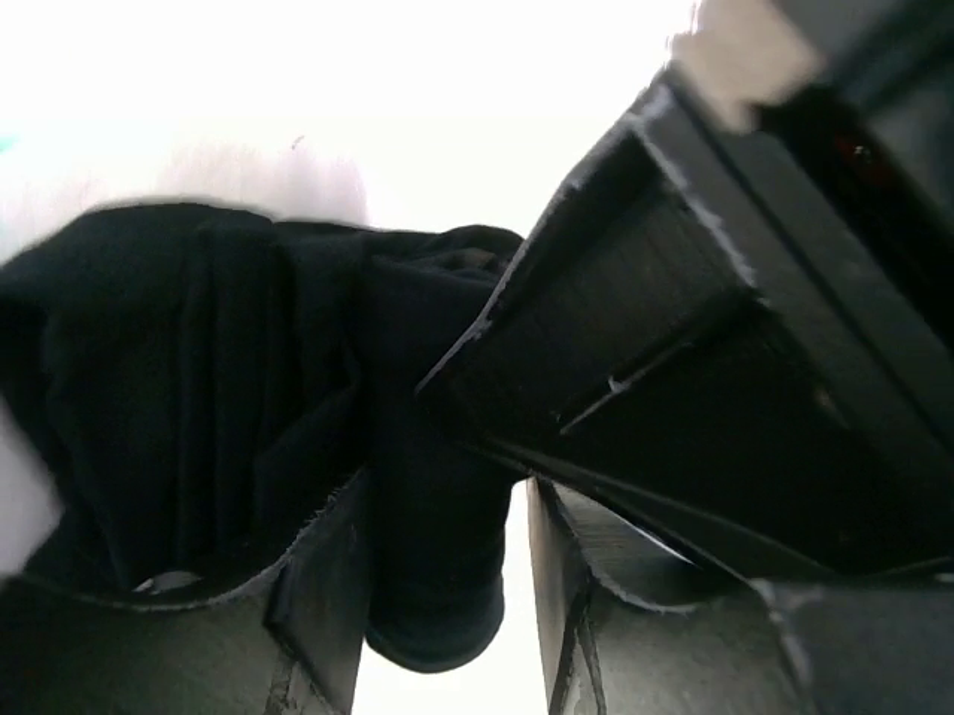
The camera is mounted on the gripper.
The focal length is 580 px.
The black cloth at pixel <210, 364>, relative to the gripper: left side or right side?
left

